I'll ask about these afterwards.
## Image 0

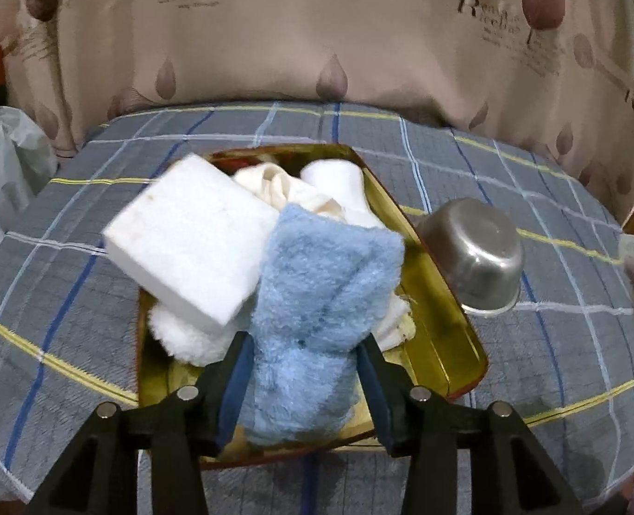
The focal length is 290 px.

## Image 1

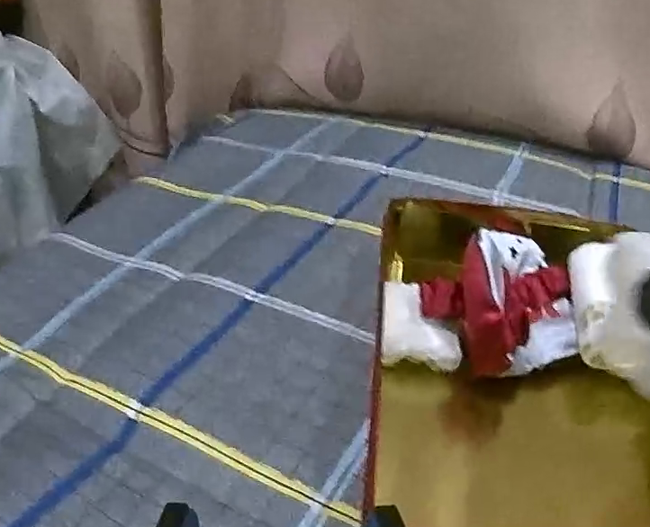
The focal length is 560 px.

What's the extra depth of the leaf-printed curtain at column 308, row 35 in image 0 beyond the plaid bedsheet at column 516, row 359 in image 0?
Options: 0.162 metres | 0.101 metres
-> 0.162 metres
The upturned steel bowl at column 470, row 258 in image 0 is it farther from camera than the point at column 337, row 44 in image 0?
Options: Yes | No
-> No
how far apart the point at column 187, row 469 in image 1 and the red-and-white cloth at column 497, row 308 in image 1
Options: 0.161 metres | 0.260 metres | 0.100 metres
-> 0.161 metres
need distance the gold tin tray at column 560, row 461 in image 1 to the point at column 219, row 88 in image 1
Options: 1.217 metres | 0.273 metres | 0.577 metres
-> 0.577 metres
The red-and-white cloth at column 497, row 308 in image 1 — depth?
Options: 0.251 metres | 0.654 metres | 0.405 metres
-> 0.251 metres
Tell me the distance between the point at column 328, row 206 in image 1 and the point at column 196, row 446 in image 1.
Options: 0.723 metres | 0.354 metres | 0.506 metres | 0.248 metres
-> 0.248 metres
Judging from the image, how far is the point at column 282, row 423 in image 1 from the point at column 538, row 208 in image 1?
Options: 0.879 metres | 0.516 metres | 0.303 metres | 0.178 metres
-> 0.303 metres
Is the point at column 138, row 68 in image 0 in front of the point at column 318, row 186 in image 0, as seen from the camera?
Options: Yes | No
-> No
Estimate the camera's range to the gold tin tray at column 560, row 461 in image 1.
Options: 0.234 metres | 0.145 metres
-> 0.234 metres
